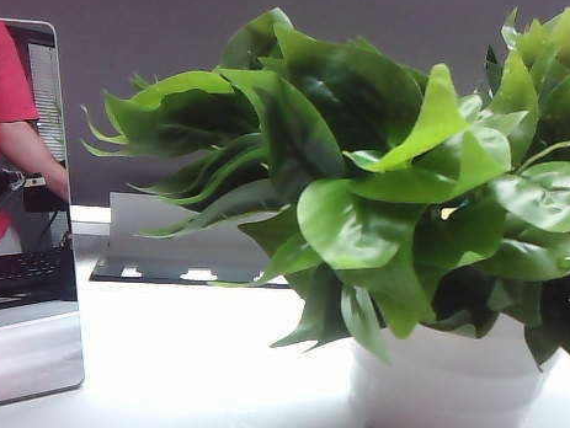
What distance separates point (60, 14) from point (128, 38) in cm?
6.5

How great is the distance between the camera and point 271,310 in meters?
0.50

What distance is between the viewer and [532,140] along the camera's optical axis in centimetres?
21.4

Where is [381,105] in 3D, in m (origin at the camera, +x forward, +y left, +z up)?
(0.229, -0.039, 0.045)

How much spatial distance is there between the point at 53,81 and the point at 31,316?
14.9cm

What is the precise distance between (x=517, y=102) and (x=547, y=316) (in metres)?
0.10

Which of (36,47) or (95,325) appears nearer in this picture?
(36,47)

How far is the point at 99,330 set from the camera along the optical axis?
462 mm

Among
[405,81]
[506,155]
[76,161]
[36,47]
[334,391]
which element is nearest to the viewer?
[506,155]

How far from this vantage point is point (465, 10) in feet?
1.90

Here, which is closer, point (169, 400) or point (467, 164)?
point (467, 164)

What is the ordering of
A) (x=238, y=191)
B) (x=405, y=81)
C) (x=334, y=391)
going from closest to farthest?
1. (x=405, y=81)
2. (x=238, y=191)
3. (x=334, y=391)

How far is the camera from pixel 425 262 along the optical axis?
0.626 feet

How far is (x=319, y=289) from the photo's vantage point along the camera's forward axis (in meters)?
0.25

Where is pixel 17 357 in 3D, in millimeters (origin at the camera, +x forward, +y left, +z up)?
(372, 172, -93)

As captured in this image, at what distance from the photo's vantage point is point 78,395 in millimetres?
386

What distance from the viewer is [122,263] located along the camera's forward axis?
1.901 feet

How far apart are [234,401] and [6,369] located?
0.15 meters

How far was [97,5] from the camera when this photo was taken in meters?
0.57

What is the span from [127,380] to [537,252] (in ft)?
1.03

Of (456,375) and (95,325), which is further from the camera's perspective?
(95,325)

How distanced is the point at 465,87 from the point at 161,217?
1.167ft

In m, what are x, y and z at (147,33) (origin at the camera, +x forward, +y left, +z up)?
(0.575, 0.135, 0.177)
